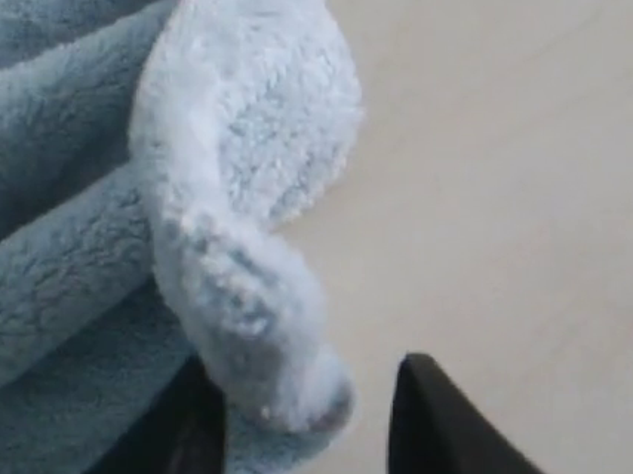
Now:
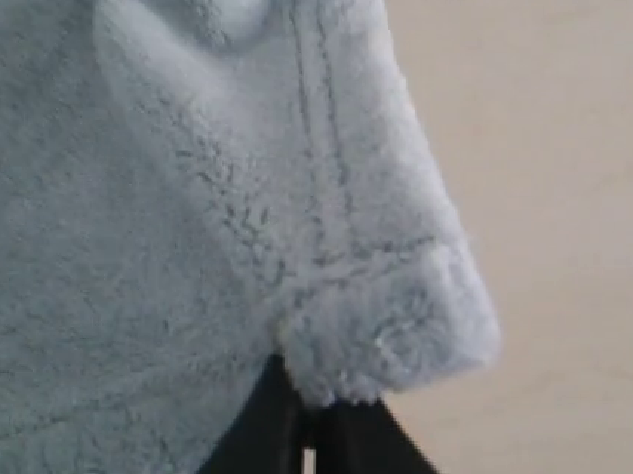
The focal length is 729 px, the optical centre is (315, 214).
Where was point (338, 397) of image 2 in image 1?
on the gripper
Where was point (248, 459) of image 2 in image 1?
on the gripper
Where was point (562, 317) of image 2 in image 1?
out of view
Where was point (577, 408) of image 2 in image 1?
out of view
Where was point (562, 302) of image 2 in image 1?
out of view
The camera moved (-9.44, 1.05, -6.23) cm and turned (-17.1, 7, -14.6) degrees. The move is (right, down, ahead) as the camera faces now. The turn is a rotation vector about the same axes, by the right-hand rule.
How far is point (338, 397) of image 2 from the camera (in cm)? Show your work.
In image 1: it moves with the camera, so can't triangulate
Depth by eye: about 9.9 cm
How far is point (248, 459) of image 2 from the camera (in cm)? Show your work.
In image 1: it moves with the camera, so can't triangulate
Depth by eye: about 8.3 cm
